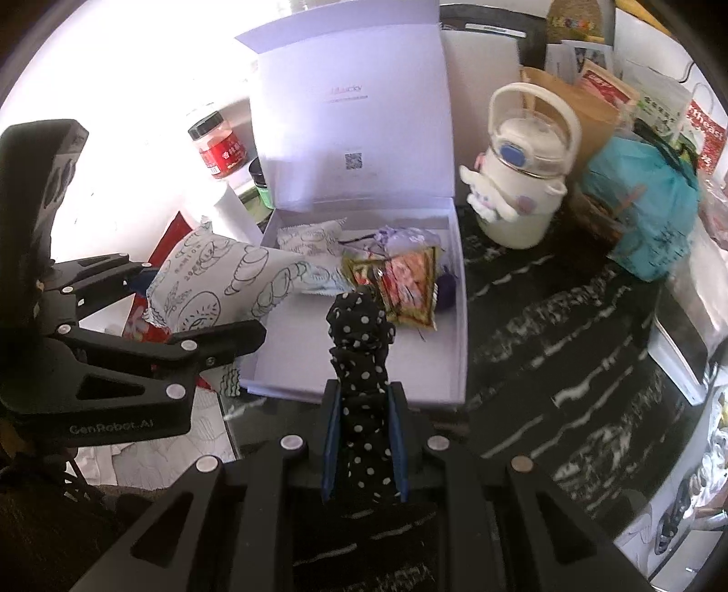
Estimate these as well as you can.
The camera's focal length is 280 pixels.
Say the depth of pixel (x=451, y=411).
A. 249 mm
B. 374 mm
A
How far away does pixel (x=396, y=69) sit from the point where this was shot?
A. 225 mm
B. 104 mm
A
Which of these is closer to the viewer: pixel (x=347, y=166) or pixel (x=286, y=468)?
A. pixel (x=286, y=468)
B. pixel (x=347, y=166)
A
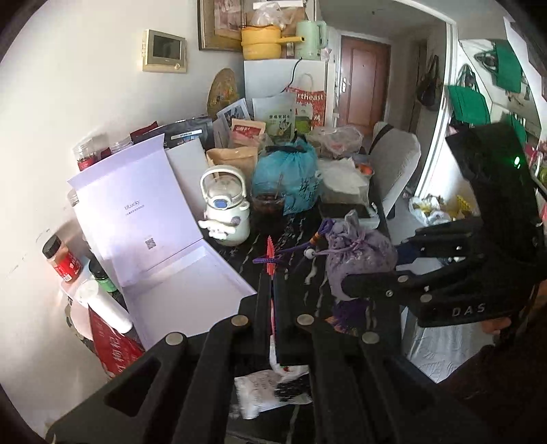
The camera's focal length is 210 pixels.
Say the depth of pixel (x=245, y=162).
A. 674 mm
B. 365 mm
A
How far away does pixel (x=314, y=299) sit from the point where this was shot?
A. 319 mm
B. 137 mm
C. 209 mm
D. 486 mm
D
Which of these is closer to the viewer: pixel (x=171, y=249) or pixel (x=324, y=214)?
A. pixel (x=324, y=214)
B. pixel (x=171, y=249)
B
